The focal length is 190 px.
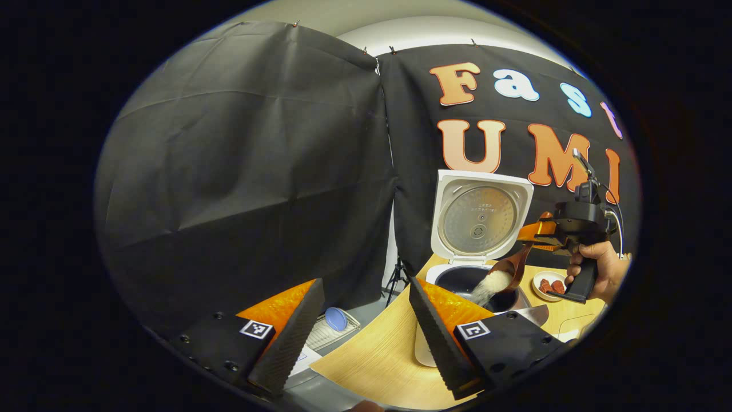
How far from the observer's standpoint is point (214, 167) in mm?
351

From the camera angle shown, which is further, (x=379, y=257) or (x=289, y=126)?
(x=379, y=257)

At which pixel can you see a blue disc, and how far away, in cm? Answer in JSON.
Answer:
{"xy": [334, 320], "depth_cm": 108.2}

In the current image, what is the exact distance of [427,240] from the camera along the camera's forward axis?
1.057 meters

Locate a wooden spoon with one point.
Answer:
[512,269]

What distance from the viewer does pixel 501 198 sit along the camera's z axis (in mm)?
340

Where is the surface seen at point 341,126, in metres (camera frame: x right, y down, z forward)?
(-0.102, -0.387, 0.688)

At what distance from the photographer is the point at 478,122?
0.662m

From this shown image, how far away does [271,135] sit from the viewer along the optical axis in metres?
0.465

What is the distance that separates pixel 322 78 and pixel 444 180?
70.1cm

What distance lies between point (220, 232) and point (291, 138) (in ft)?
1.298

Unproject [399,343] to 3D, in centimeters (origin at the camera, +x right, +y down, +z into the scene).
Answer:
(8.3, 37.3, 32.8)

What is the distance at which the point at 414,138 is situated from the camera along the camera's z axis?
0.937 meters

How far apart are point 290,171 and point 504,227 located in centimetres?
64.5

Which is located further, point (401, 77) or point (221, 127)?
point (401, 77)

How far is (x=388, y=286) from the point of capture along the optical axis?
1398mm

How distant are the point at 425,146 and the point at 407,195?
0.346 meters

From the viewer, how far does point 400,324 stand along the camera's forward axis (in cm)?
39.3

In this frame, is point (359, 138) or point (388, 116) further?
point (388, 116)

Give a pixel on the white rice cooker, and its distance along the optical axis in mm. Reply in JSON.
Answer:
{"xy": [477, 240], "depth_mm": 408}
